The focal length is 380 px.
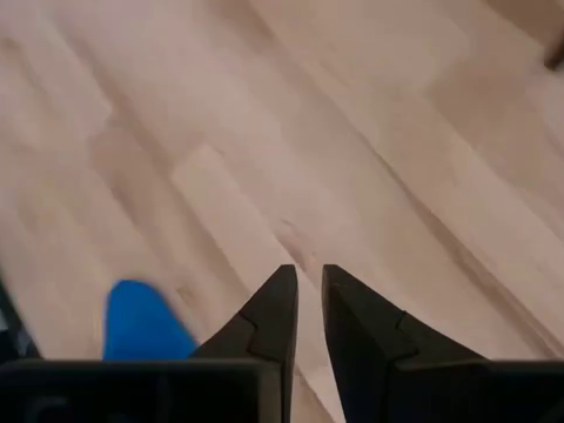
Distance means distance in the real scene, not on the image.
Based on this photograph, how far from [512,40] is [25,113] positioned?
414mm

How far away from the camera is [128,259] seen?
0.32 m

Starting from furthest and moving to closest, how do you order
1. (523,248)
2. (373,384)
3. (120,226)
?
1. (120,226)
2. (523,248)
3. (373,384)

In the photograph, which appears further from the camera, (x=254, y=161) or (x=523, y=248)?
(x=254, y=161)

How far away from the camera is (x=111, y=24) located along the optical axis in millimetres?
338

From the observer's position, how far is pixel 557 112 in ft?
0.76

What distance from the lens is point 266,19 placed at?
0.29 metres

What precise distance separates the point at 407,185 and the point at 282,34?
0.15 metres

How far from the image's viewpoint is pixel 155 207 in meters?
0.31

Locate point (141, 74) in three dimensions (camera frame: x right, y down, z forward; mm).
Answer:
(-121, -118, 324)

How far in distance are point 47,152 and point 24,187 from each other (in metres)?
0.04

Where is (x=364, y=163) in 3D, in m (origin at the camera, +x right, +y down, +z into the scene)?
(0.058, -0.033, 0.265)

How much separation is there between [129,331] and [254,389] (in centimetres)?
30.5

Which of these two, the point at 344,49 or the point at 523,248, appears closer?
the point at 523,248

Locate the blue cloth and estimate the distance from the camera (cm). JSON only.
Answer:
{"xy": [140, 317], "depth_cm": 30.1}

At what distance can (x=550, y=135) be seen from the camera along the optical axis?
0.23 meters

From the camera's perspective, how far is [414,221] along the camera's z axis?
25.4cm

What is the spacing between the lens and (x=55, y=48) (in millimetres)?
355
